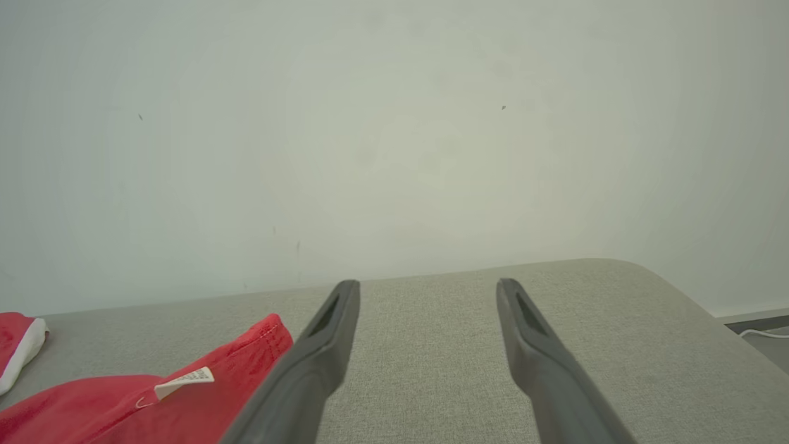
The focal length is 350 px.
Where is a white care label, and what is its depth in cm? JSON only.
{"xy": [201, 375], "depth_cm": 18.5}
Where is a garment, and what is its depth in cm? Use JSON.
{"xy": [91, 438], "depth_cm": 17.0}
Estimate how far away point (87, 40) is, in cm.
45.8
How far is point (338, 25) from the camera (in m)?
0.480
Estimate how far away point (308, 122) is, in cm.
52.8
